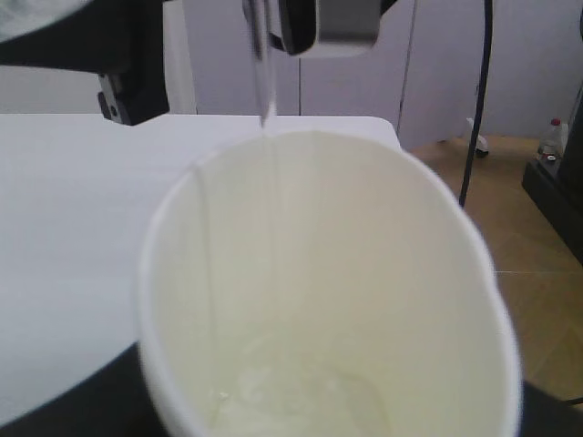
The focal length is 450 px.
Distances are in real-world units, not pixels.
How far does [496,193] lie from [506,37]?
0.757 m

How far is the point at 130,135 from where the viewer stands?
1.667ft

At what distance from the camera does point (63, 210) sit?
0.376 m

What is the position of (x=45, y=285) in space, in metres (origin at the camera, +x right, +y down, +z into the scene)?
(-0.163, 0.054, 0.299)

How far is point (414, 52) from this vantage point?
2.102m

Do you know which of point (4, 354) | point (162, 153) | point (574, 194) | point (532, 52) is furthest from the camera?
point (532, 52)

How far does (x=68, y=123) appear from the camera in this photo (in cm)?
53.5

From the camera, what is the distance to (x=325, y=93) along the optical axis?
2.098m

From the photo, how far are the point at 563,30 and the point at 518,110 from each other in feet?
1.388

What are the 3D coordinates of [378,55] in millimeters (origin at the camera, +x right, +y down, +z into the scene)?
(396, -678, 2052)

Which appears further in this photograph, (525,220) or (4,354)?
(525,220)

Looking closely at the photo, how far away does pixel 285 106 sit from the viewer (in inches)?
79.58

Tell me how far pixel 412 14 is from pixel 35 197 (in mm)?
1948

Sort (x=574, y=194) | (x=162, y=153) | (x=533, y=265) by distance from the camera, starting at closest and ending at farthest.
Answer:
(x=574, y=194), (x=162, y=153), (x=533, y=265)

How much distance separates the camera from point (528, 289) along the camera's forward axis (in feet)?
5.422

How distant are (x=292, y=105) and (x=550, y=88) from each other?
4.577 ft

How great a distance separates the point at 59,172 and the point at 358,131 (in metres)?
0.319

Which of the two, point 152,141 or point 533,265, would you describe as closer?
point 152,141

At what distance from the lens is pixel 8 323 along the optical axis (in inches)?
10.65

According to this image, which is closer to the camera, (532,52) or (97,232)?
(97,232)

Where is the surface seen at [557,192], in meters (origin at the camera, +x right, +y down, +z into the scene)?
(0.209, -0.009, 0.356)

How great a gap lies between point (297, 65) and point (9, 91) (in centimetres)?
134.3

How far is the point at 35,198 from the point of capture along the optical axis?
1.283 ft
